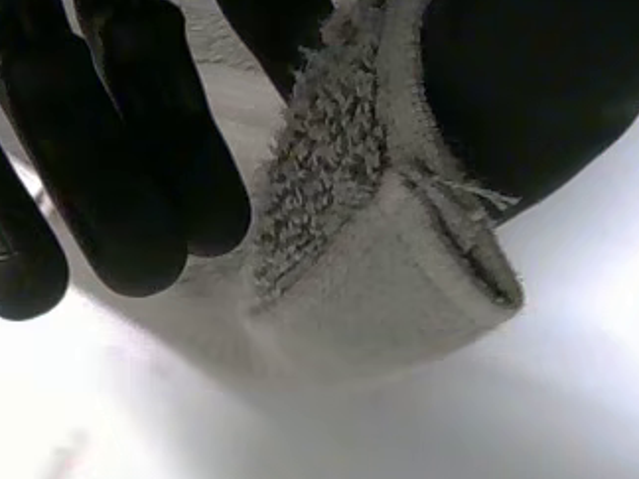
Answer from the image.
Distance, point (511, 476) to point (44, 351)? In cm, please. approximately 18.9 centimetres
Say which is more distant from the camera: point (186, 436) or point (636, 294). point (186, 436)
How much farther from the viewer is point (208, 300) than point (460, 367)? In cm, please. approximately 4.9 centimetres
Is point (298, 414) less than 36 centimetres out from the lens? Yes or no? yes
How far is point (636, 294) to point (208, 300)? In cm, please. approximately 13.4 centimetres
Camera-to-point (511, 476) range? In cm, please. approximately 20.2 centimetres
